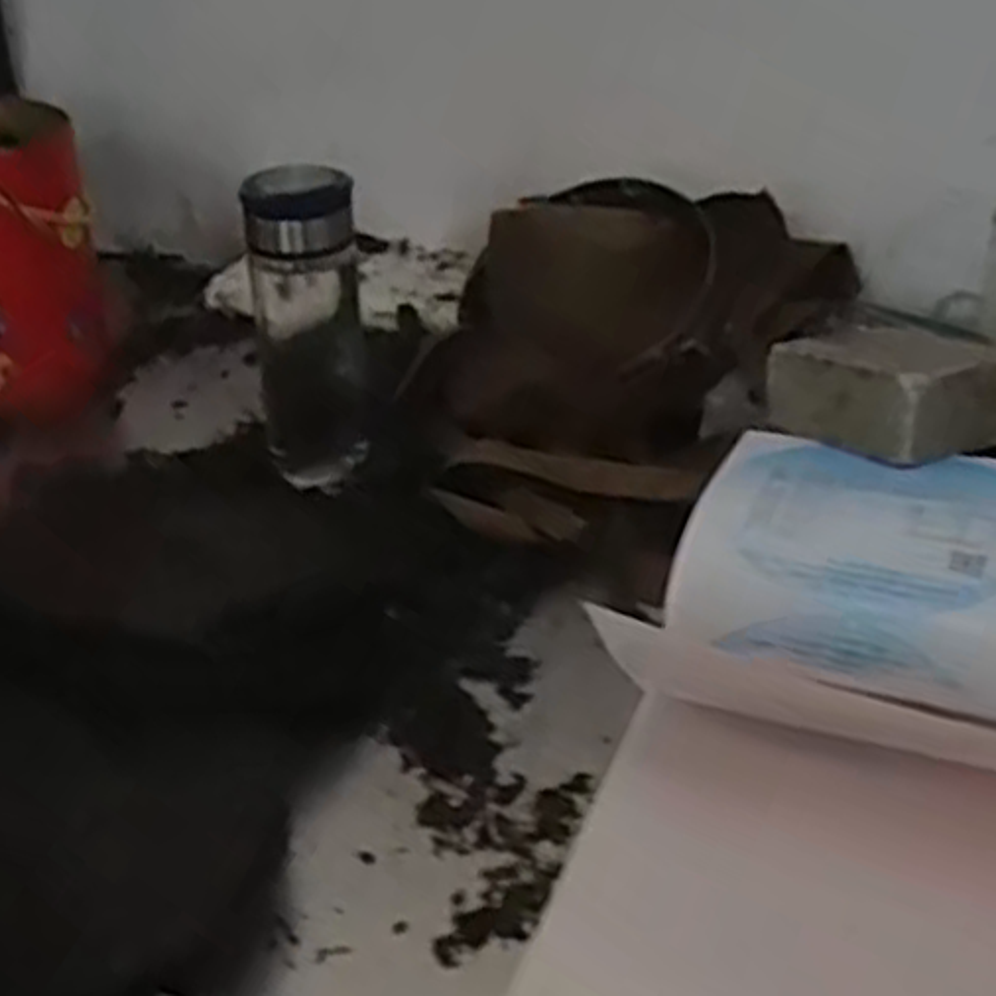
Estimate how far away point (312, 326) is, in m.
0.761
